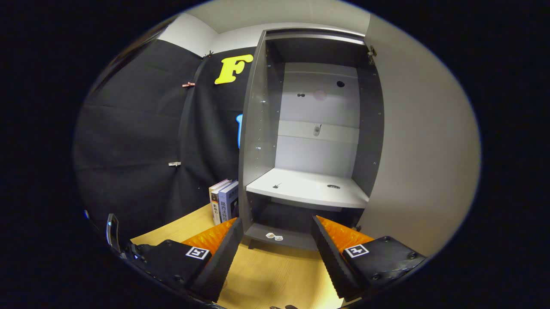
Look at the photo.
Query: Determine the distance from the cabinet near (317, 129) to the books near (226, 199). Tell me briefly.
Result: Roughly 46.2cm.
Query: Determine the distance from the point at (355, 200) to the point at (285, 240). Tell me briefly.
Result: Roughly 25.8cm.
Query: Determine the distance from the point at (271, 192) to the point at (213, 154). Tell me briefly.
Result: Roughly 58.9cm.
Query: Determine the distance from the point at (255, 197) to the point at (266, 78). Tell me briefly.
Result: Roughly 45.3cm.
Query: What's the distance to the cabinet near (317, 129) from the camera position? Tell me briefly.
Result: It's about 53.8cm away.
